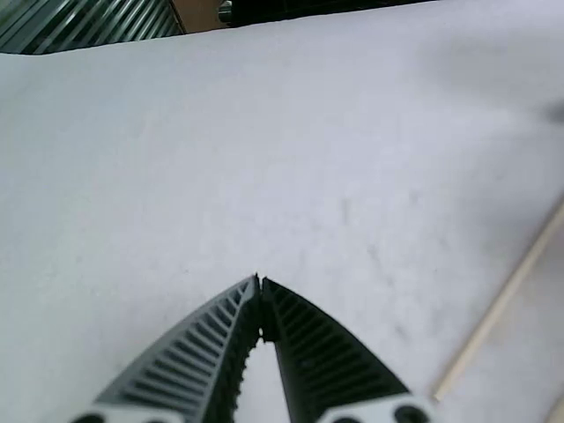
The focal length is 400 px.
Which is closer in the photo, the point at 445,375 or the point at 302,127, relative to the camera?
the point at 445,375

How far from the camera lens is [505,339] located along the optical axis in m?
0.197

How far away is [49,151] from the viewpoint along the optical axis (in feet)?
1.324

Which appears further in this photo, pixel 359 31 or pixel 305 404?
pixel 359 31

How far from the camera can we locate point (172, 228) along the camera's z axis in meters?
0.298

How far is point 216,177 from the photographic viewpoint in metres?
0.321

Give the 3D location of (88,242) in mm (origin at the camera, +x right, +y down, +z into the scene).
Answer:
(-151, 24, 311)

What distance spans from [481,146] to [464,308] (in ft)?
0.396

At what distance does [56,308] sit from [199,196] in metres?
0.126

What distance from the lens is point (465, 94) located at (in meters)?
0.307

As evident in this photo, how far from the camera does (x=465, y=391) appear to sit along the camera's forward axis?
188 millimetres

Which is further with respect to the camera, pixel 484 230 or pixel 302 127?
pixel 302 127

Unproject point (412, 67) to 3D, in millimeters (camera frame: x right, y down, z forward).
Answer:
(112, -125, 344)

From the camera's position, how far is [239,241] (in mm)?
276

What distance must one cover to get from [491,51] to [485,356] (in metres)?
0.256

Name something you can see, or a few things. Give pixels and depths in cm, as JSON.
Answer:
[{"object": "stick", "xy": [497, 305], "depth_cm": 20.8}]

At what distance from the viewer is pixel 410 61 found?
351 millimetres

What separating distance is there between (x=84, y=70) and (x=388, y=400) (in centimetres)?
54.2
